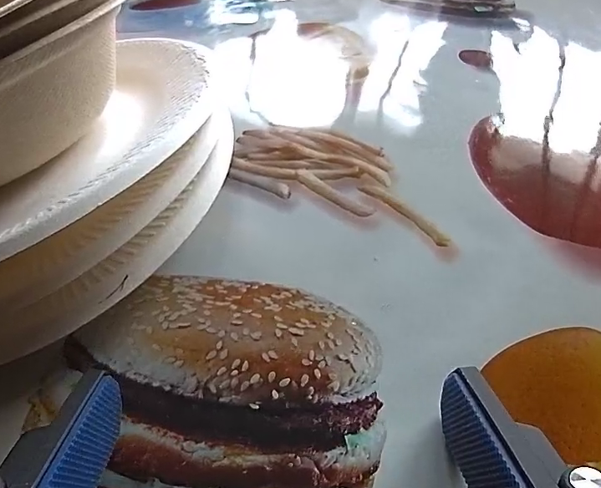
Q1. Does the camera see the table @ 571,73 at a greater distance than the point at 140,28? Answer yes or no.
A1. No

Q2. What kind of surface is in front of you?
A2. A glossy surface printed with food pictures.

Q3. Quick one: the point at 267,110 or the point at 443,423, which is farther out from the camera?
A3. point at 267,110

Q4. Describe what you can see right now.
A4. A stack of off-white disposable plates with bowl-like containers on top stands at the left, on a shiny surface printed with pictures of a sesame-bun burger, fries and red and orange shapes. Bright light reflects off the surface toward the back. The two blue, ridged fingers of your gripper show at the bottom corners.

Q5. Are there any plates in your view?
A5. Yes, a stack of them.

